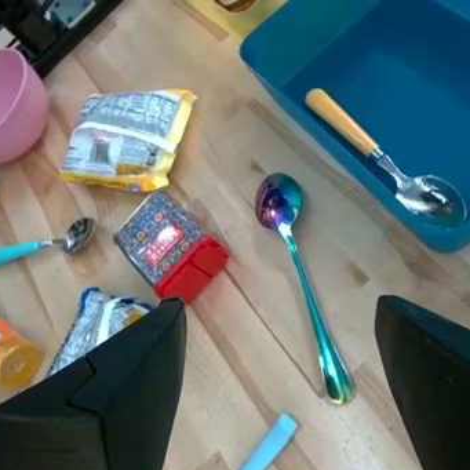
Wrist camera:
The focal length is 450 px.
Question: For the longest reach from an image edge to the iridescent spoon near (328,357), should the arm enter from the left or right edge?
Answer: left

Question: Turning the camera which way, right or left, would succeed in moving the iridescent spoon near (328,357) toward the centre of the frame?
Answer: right

